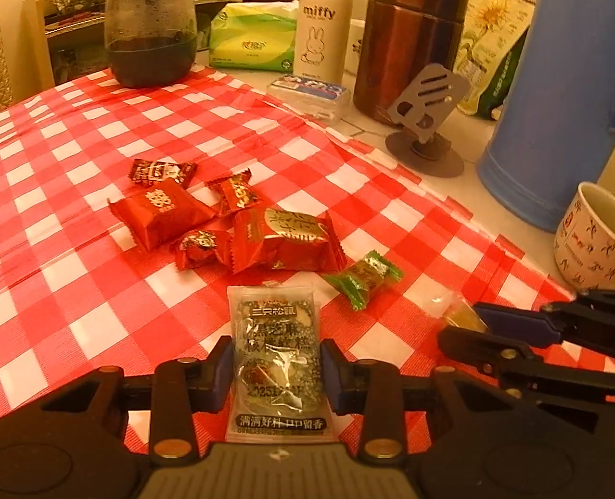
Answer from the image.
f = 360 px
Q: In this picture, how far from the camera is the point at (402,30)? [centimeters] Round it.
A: about 33 centimeters
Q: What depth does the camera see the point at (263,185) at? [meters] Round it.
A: about 0.28 meters
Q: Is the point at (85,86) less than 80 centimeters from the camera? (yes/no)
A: yes
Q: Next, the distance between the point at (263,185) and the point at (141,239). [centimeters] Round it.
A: about 11 centimeters
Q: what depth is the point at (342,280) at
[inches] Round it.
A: about 8 inches
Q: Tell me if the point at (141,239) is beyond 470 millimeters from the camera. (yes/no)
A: no
